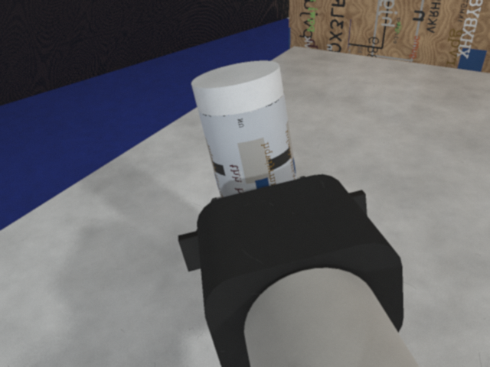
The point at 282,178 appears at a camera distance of 24.2 cm.
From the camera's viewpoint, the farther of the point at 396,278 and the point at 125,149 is the point at 125,149.
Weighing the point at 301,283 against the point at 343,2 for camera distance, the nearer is the point at 301,283.
